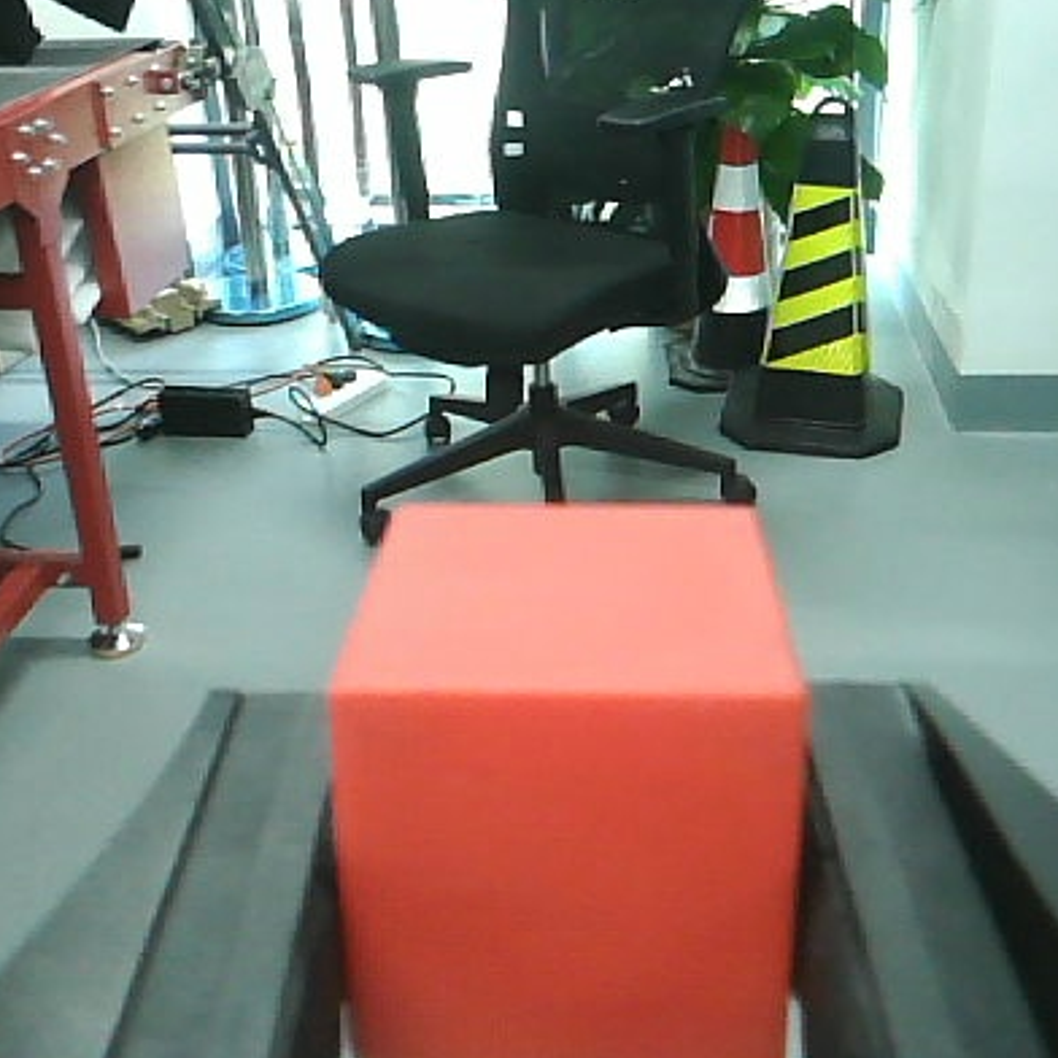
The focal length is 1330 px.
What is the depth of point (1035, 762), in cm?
161.7
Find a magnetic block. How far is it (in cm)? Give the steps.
Pixel: (573, 778)
Edge pixels: (334, 780), (806, 790)
Size in pixels = √((806 - 334)² + (790 - 780)²) = 472 px
Real size ≈ 3.1 cm
Distance = focal length × real size / size in pixels = 1330 × 3.1 / 472 = 8.7 cm
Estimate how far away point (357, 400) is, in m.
2.686
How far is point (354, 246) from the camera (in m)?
2.139
